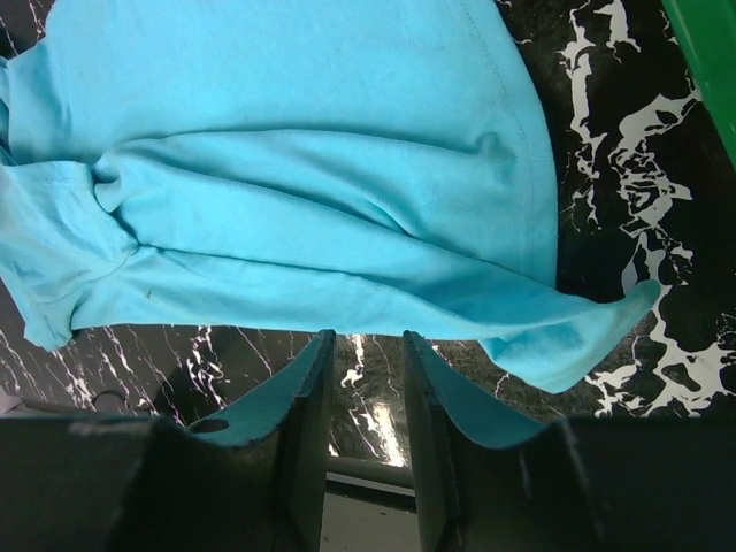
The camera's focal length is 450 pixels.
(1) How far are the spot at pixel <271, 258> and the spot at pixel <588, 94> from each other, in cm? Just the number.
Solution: 20.3
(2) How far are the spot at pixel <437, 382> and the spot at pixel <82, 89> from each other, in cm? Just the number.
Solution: 35.2
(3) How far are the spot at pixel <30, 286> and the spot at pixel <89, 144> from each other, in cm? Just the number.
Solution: 21.9
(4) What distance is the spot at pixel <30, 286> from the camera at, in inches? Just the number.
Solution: 18.3
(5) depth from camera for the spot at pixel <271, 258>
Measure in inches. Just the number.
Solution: 11.7
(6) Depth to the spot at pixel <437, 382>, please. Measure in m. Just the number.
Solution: 0.098
